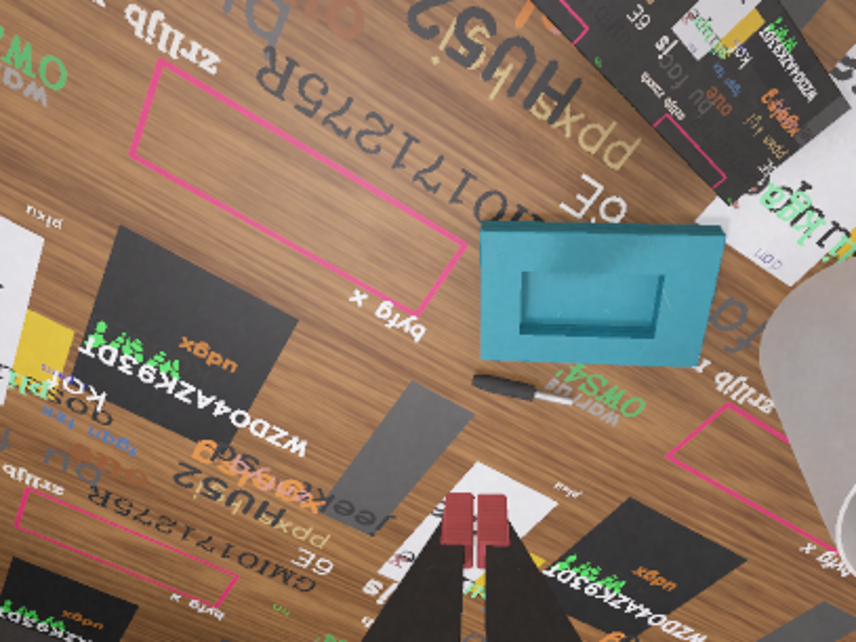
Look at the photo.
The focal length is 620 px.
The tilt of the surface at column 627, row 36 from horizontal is 15 degrees.
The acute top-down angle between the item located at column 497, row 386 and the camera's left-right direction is 10 degrees.
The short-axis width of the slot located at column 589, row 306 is 3 centimeters.
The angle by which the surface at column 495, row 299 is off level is 0 degrees.
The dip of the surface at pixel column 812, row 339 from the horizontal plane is 87 degrees.
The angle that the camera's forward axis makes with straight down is 33 degrees.
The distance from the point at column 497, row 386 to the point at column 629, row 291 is 7 centimeters.
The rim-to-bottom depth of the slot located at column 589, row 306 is 1 centimeter.
